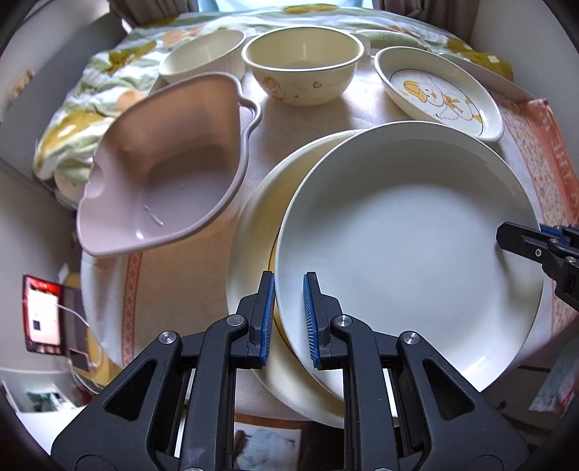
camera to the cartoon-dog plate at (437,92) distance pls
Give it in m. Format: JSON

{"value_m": 0.196}

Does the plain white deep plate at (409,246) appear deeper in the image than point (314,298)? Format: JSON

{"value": true}

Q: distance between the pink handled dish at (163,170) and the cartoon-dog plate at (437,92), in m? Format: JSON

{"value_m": 0.327}

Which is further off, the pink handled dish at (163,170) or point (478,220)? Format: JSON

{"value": "pink handled dish at (163,170)"}

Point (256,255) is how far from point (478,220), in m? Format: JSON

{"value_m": 0.148}

